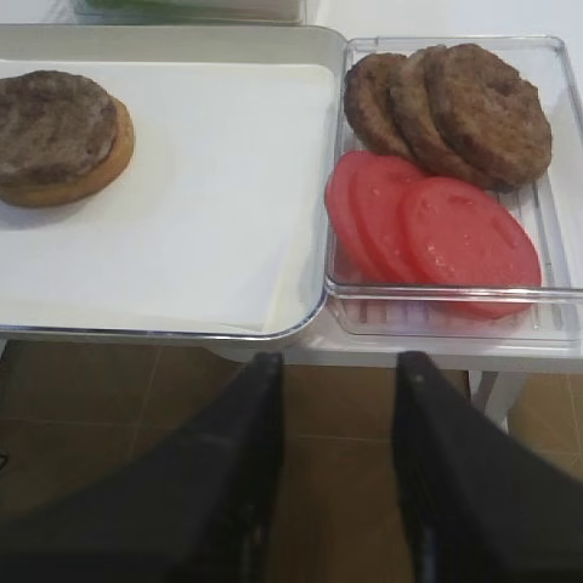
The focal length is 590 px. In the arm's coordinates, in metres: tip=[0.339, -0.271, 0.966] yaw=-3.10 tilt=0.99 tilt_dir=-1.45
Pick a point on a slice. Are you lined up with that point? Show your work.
Slice: pixel (465, 242)
Going straight down, the gripper lands at: (378, 542)
Offset right in the image: about 0.051 m
Offset up in the image: about 0.134 m
Image right, in the arm's axes = (cos(yaw), sin(yaw)) = (cos(-3.10), sin(-3.10)) = (-0.999, -0.042)
Image up, in the arm's axes = (-sin(yaw), cos(yaw)) = (0.042, -0.999)
Move = offset right * image right + offset up * image up = 0.051 * (-0.999, -0.042) + 0.134 * (0.042, -0.999) = (-0.045, -0.136) m
Goal = tip + move = (0.339, -0.271) + (-0.045, -0.136) = (0.294, -0.407) m
Length of the move = sqrt((-0.045)^2 + (-0.136)^2) = 0.143 m
Lined up (within 0.02 m)? 0.143 >= 0.02, so no
